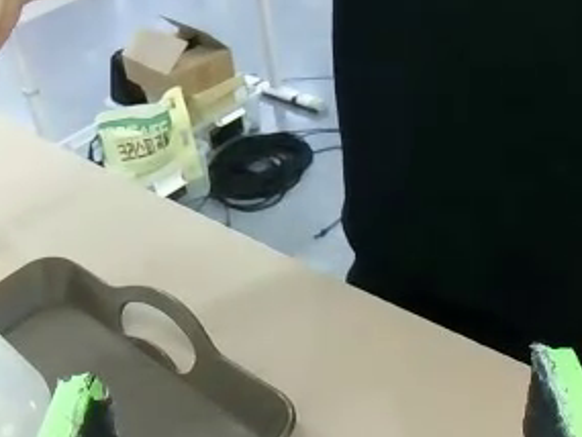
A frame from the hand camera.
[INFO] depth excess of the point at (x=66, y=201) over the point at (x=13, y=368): 273 millimetres.
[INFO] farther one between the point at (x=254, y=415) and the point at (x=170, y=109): The point at (x=170, y=109).
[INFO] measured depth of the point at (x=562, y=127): 412 millimetres.
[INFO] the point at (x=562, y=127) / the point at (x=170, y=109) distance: 1788 millimetres.
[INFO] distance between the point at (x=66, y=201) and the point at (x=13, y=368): 298 millimetres.
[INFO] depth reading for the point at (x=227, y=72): 2325 millimetres.
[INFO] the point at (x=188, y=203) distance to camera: 2239 millimetres.
